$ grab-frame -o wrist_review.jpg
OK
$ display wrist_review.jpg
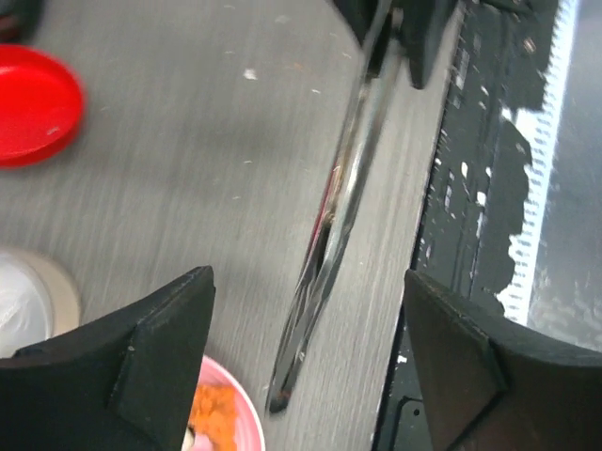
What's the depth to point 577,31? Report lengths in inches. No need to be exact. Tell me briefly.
17 in from the camera.
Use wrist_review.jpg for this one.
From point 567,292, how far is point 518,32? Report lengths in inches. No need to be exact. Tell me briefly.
Approximately 11 in.
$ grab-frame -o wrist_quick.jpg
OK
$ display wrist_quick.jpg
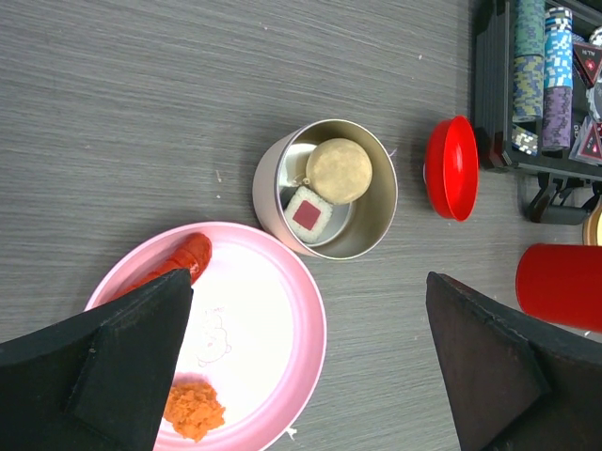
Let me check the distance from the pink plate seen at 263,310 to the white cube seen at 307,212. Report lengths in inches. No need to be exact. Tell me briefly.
Somewhere around 4 in.
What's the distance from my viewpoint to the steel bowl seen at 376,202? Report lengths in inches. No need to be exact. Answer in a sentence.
The depth is 15 in.
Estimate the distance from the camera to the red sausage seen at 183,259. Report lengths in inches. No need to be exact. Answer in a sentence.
The camera is 12 in from the red sausage seen at 183,259.
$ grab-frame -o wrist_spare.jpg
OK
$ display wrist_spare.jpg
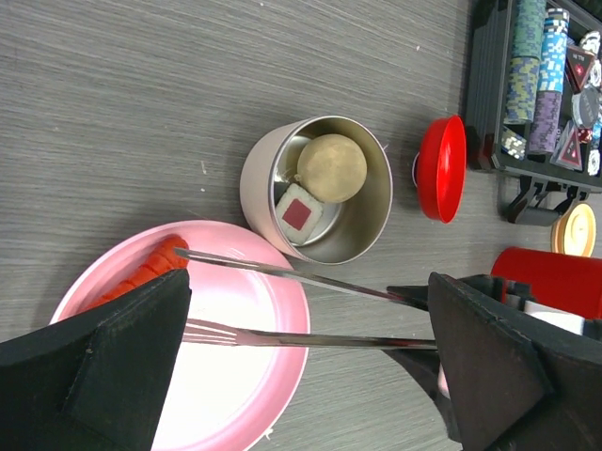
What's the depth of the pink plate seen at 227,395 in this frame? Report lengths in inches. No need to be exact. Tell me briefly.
14 in from the camera.
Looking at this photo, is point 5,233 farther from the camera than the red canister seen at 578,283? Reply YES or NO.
NO
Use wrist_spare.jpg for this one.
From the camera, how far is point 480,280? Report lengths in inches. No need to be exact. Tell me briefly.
About 10 in from the camera.
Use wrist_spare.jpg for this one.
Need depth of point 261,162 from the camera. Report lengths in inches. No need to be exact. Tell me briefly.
Estimated at 12 in.
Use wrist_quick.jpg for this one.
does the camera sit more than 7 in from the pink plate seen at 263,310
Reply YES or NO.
YES
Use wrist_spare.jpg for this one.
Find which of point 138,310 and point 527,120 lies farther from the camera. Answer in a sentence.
Point 527,120 is farther.
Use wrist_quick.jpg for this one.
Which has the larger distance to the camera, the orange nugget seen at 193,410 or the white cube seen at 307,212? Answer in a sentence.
I think the white cube.
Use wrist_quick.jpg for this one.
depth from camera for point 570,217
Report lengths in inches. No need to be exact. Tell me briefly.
Roughly 21 in.
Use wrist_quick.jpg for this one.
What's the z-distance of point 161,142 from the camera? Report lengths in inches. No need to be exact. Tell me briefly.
13 in or so.
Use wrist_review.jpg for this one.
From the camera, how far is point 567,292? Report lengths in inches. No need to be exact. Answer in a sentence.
The camera is 16 in from point 567,292.
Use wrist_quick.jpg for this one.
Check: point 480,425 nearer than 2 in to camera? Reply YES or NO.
NO
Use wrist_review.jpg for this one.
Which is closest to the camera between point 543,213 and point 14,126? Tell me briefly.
Looks like point 14,126.
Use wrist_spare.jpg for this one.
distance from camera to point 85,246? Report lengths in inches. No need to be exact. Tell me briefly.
About 11 in.
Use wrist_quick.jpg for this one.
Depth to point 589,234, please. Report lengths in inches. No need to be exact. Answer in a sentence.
That's 23 in.
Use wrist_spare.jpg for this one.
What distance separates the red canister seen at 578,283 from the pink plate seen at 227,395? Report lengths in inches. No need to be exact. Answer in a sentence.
I'd say 16 in.
